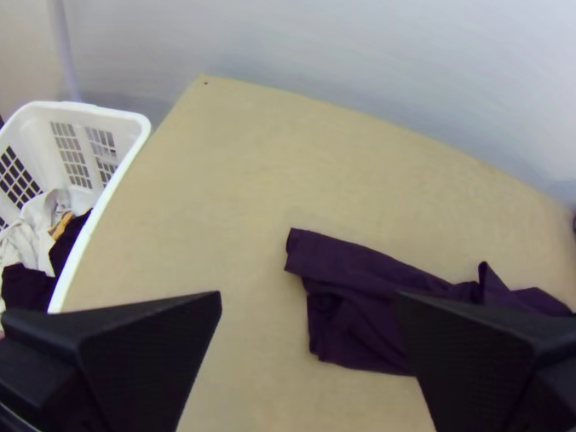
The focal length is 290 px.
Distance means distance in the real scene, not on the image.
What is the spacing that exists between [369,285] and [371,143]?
0.875 feet

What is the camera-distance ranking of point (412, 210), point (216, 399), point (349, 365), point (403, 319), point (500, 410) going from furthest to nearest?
point (412, 210), point (349, 365), point (216, 399), point (403, 319), point (500, 410)

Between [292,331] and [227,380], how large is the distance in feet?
0.281

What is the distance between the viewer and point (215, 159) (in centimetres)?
39.5

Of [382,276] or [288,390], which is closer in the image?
[288,390]

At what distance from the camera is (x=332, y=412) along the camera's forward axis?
0.250m

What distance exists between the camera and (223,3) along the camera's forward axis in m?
0.414

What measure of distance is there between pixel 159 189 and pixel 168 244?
0.268ft

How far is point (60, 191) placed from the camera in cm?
56.4

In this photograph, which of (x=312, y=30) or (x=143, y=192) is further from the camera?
(x=312, y=30)

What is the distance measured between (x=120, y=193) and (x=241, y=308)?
0.221 meters

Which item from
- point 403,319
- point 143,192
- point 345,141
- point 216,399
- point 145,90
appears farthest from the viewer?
point 145,90

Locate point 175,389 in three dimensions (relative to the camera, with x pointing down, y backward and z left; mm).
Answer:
(51, -71, 34)

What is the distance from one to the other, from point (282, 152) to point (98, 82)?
57.6cm

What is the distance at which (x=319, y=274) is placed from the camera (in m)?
0.288

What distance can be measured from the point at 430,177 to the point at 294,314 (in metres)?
0.321

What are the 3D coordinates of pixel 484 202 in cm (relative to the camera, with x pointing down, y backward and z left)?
(-2.7, -44.3, -35.1)

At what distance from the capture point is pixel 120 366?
51mm

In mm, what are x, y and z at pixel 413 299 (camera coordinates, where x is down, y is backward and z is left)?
(28, -90, -42)

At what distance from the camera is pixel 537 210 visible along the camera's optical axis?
47.1cm

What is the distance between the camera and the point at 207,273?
31.1 cm

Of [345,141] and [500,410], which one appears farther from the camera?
[345,141]

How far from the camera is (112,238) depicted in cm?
31.3
